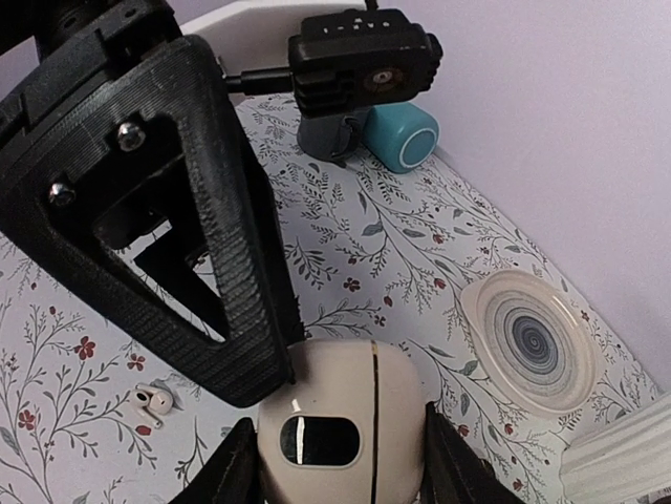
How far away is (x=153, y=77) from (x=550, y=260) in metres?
0.568

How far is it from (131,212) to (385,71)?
0.328 feet

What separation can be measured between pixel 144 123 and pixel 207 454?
0.227 metres

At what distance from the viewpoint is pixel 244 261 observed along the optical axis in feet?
0.234

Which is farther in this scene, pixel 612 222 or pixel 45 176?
pixel 612 222

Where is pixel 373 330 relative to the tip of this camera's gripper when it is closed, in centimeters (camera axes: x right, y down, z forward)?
(3.3, 2.1, 22.7)

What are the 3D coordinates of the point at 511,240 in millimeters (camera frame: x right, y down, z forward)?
(259, -13, 489)

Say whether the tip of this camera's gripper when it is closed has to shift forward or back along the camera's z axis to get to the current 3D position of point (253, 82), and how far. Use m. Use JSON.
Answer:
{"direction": "forward", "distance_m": 0.022}

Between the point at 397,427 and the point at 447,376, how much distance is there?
25.4cm

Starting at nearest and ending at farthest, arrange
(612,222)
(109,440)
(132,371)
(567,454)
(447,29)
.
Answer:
(109,440)
(132,371)
(567,454)
(612,222)
(447,29)

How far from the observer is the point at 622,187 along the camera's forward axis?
1.219ft

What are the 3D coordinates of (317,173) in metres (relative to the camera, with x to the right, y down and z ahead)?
(-0.025, -0.099, 0.460)

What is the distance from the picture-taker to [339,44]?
0.101 meters

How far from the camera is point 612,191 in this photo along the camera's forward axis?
15.12 inches

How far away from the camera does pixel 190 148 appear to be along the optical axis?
0.066 meters

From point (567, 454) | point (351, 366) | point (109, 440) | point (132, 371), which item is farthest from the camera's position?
point (567, 454)

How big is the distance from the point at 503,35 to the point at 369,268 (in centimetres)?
40.8

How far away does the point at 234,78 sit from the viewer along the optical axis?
114 mm

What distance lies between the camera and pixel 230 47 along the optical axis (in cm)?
10.4

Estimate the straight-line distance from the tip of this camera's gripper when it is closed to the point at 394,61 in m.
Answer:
0.118

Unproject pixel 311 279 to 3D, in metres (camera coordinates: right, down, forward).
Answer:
(-0.024, 0.029, 0.340)

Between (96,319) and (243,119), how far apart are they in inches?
14.57

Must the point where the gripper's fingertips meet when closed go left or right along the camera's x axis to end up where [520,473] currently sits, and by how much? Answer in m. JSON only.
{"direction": "right", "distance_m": 0.165}

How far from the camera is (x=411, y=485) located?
0.075 metres

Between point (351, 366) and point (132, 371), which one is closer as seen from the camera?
point (351, 366)

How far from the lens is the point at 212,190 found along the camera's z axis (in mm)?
69

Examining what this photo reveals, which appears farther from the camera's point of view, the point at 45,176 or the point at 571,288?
the point at 571,288
